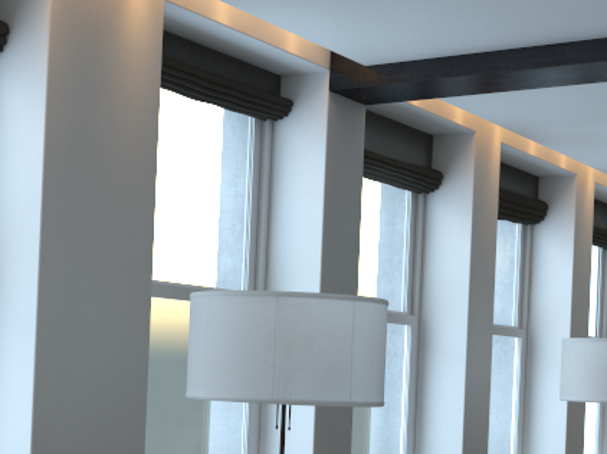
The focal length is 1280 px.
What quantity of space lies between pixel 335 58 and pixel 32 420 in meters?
2.77

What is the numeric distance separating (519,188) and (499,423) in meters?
1.71

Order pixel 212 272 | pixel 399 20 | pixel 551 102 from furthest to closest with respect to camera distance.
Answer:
pixel 551 102, pixel 212 272, pixel 399 20

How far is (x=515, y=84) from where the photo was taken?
638 centimetres

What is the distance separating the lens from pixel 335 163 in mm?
6658

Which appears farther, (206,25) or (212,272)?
(212,272)

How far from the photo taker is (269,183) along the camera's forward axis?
673cm

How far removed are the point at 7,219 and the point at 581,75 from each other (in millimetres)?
2839

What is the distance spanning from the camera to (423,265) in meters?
8.26

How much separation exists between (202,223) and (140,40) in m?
1.24

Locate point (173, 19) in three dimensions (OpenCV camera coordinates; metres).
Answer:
(-0.58, -0.91, 5.72)

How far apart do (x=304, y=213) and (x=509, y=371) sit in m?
3.47

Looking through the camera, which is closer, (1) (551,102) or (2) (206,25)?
(2) (206,25)

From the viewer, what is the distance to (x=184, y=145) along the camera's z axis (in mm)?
6160

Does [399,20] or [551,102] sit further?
[551,102]

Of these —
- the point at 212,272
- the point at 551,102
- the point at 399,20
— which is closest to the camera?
the point at 399,20

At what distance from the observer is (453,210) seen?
26.9 ft

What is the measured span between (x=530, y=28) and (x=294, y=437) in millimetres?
2285

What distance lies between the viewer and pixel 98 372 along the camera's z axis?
498 centimetres

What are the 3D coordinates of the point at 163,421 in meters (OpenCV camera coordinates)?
(-0.65, 0.91, 5.89)

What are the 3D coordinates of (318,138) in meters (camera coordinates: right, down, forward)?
(0.07, -0.44, 6.61)

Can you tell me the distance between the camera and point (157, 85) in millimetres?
5374

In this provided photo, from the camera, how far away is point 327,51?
6605 millimetres
